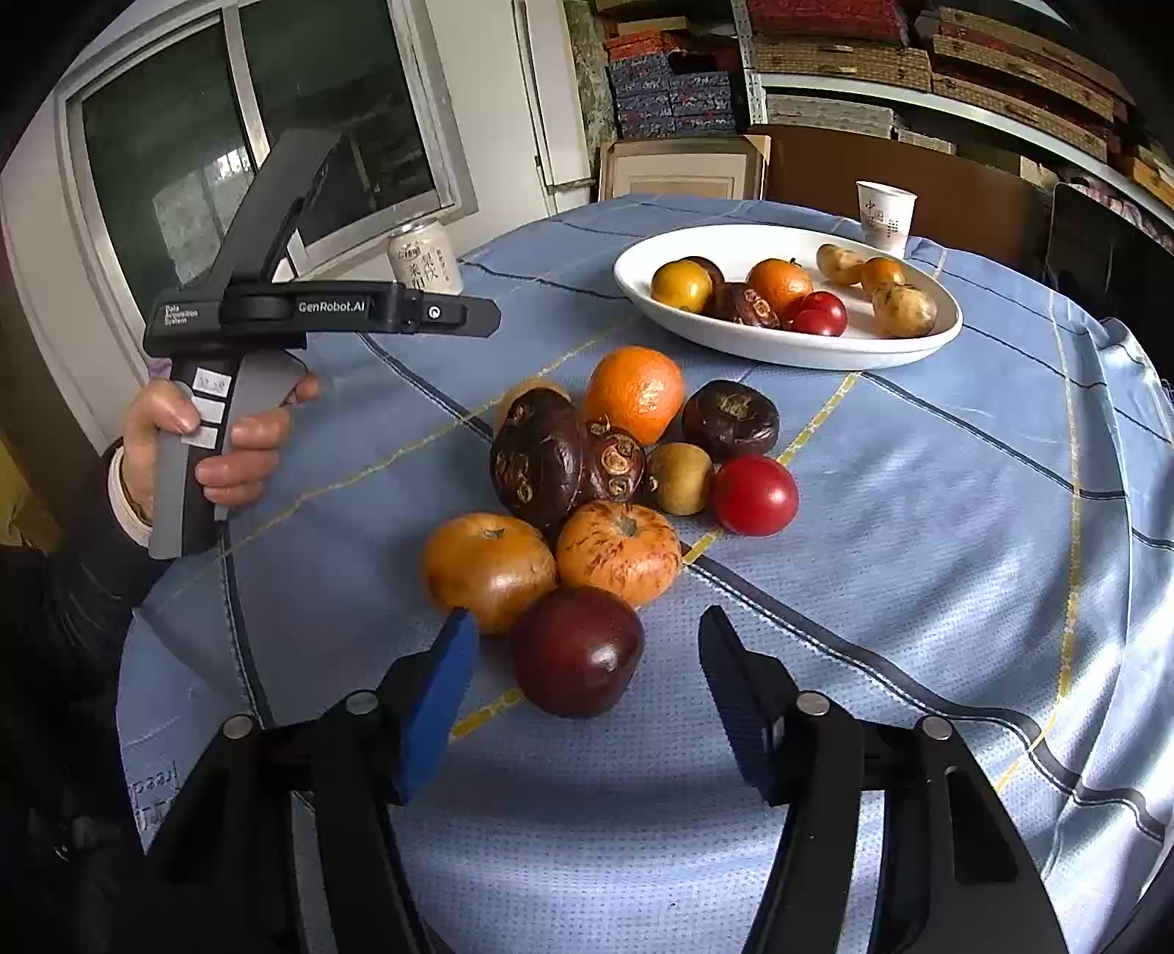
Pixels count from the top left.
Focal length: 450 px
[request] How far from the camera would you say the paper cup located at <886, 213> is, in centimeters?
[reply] I'd say 33.6 centimeters.
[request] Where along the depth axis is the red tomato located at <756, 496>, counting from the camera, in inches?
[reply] 6.0 inches or so.
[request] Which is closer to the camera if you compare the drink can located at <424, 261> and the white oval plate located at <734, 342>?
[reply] The white oval plate.
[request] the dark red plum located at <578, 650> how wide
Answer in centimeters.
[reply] It's about 3.5 centimeters across.
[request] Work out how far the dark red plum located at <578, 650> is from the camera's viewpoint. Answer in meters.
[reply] The dark red plum located at <578, 650> sits about 0.115 meters away.
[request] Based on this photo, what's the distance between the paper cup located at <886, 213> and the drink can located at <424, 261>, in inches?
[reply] They're about 19.3 inches apart.
